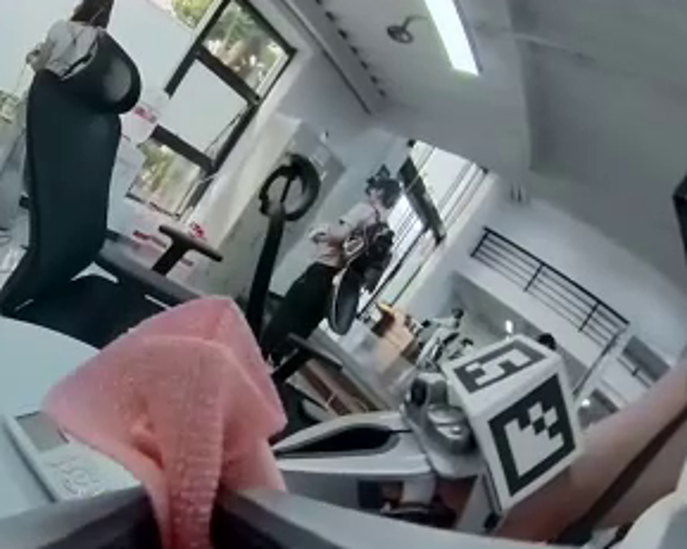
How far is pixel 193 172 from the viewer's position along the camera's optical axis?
3.486 meters

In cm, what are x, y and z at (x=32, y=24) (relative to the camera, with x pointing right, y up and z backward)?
(-207.6, 203.6, -174.2)

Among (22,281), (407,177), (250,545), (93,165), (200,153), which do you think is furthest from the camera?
(407,177)

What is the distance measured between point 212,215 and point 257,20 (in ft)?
6.794

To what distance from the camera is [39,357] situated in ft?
0.951

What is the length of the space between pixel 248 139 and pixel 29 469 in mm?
3861

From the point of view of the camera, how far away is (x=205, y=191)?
3.690 metres

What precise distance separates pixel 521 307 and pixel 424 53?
3.052 meters

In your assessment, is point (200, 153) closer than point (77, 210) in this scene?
No

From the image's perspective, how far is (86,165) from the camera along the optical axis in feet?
2.586

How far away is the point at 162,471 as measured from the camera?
0.079 m

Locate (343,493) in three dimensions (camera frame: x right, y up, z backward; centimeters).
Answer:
(0.8, -12.7, -19.7)

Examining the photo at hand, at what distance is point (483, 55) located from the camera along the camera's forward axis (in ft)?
8.928

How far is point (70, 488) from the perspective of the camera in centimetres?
19.0

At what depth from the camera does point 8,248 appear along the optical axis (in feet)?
4.836

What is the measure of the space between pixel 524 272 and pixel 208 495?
5247mm

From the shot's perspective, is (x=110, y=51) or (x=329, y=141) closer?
(x=110, y=51)

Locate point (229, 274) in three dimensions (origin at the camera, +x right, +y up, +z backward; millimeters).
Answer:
(-1125, 12, -3524)

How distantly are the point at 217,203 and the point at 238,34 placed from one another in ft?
5.683

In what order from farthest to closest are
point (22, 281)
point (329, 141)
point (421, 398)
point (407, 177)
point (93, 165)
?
point (407, 177) → point (329, 141) → point (93, 165) → point (22, 281) → point (421, 398)

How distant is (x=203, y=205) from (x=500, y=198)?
3.790 metres

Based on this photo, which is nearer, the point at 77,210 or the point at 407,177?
the point at 77,210

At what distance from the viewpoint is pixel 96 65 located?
683mm
